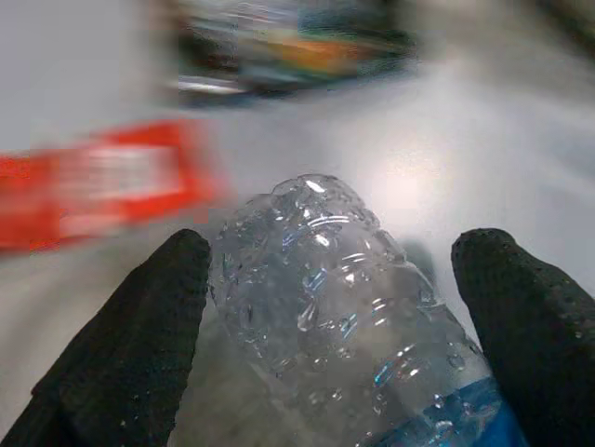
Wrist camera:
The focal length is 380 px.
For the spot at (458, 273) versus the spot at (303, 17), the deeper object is the spot at (303, 17).
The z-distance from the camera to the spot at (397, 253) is 10.8 cm.
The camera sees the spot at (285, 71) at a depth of 16.2 cm.
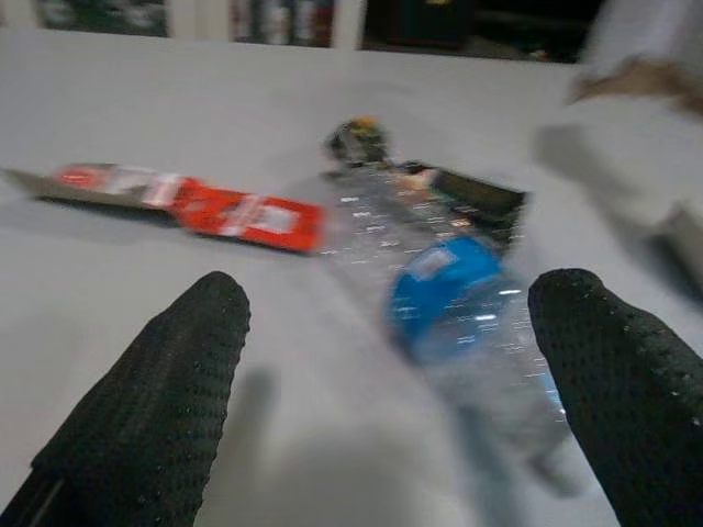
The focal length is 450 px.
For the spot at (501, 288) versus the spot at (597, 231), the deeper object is the spot at (597, 231).
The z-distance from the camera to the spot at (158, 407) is 6.1 cm.
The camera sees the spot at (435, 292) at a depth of 17.8 cm.
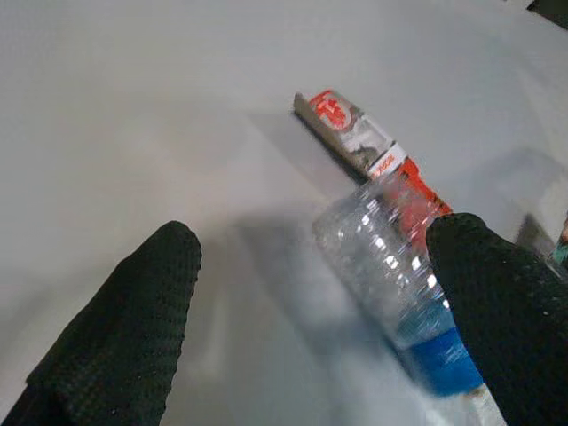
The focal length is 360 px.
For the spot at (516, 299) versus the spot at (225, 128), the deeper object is the spot at (225, 128).
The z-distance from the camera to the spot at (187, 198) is 16.9 cm.
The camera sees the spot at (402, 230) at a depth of 16.9 cm.
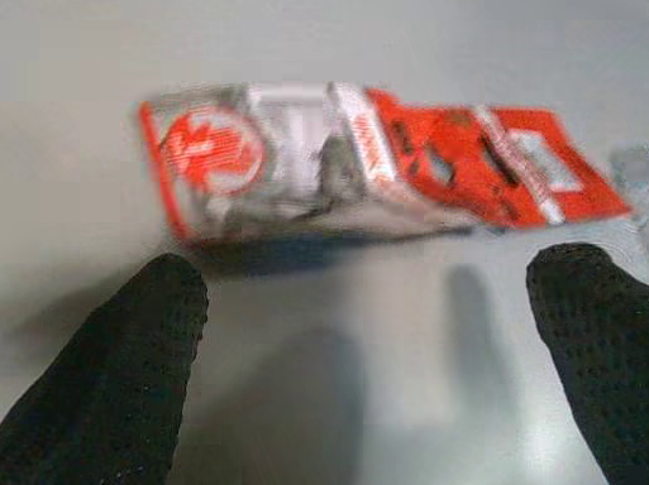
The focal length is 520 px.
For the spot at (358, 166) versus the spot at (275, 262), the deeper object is the spot at (358, 166).
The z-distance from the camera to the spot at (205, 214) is 12.6 cm.
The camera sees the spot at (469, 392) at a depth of 13.3 cm.
